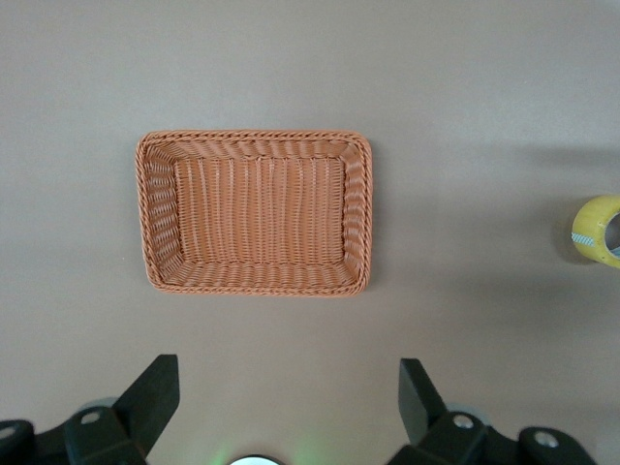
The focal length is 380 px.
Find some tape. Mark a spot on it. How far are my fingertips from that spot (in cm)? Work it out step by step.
Where the fingertips would meet: at (289, 378), depth ≈ 16.4 cm
Tape: at (595, 234), depth ≈ 55.6 cm
Ahead = object depth - fingertip depth = 55.6 - 16.4 = 39.2 cm
Right of the fingertips ≈ 43.2 cm
Down from the fingertips ≈ -6.5 cm
Distance = sqrt(ahead^2 + right^2 + down^2) = sqrt(39.2^2 + 43.2^2 + (-6.5)^2) = 58.7 cm
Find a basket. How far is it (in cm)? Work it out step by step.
Location: (250, 212)
Edge pixels: (140, 211), (370, 214)
Apparent size = sqrt((370 - 140)^2 + (214 - 211)^2) = 230 px
Physical size ≈ 34.4 cm
Distance from the camera = focal length * physical size / apparent size = 380 * 34.4 / 230 = 56.8 cm
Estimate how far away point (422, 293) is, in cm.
62.9
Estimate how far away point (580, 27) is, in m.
0.549
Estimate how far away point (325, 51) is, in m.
0.566
